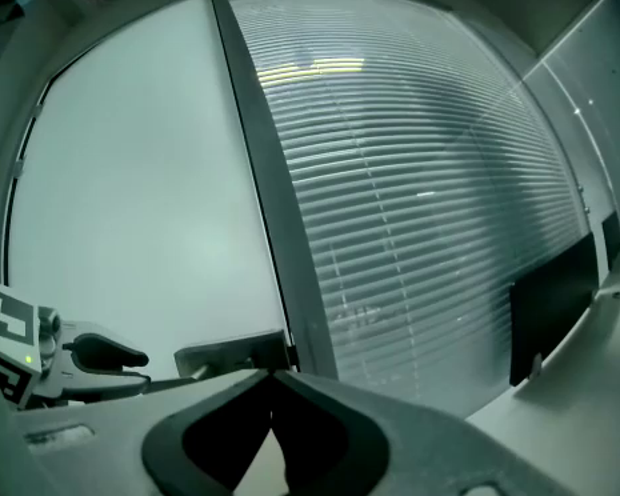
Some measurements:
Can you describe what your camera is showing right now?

I see a pale door with a handle next to a glass panel with horizontal blinds, with gripper fingers in the foreground and a dark monitor-like panel off to the right.

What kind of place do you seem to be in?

Indoors, likely an office-like room.

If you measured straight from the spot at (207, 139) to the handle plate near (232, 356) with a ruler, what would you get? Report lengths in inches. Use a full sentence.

The straight-line distance between the spot at (207, 139) and the handle plate near (232, 356) is 14.9 in.

